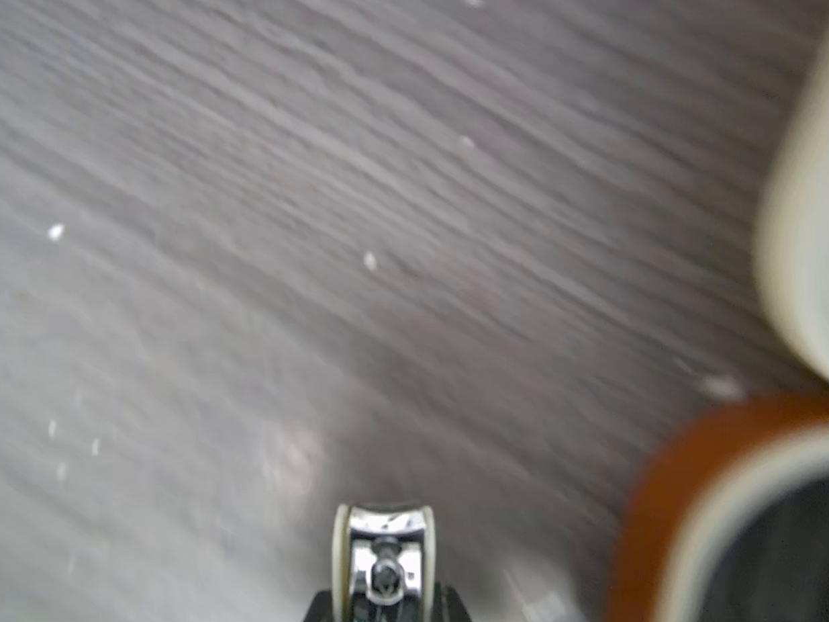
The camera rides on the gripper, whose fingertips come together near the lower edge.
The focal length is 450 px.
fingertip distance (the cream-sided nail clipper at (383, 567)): 26mm
